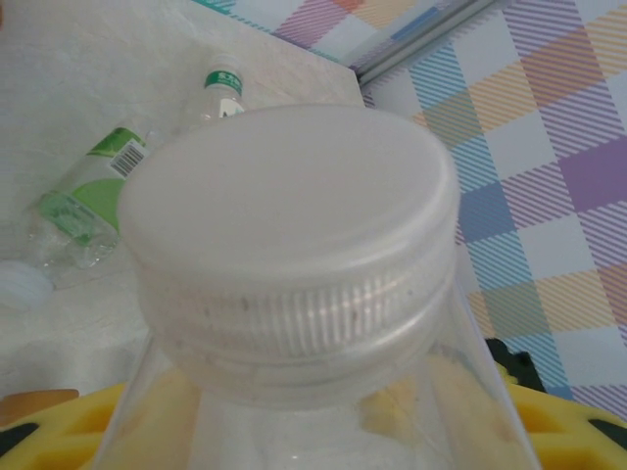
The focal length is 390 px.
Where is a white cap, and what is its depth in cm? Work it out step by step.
Pixel: (26, 288)
Opposite edges: (26, 264), (26, 309)
Size in the image = 309 - 264 = 45 px
Real size ≈ 2.7 cm
Distance = focal length · real size / size in the image = 390 · 2.7 / 45 = 23.4 cm
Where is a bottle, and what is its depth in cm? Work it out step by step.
Pixel: (71, 222)
Opposite edges: (52, 190), (110, 252)
Size in the image = √((110 - 52)² + (252 - 190)²) = 85 px
Real size ≈ 5.5 cm
Distance = focal length · real size / size in the image = 390 · 5.5 / 85 = 25.2 cm
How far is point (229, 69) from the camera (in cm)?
40.5
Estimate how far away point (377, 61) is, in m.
0.74
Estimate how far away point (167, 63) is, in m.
0.41
